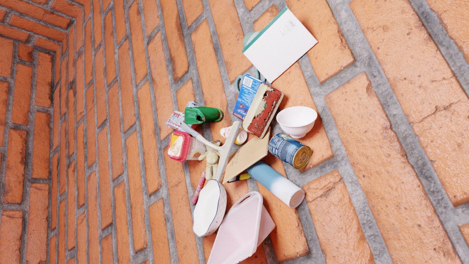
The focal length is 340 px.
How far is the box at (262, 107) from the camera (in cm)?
110.5
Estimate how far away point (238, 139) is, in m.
1.177
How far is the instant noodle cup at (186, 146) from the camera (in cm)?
133.8
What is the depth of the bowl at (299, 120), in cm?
100.3
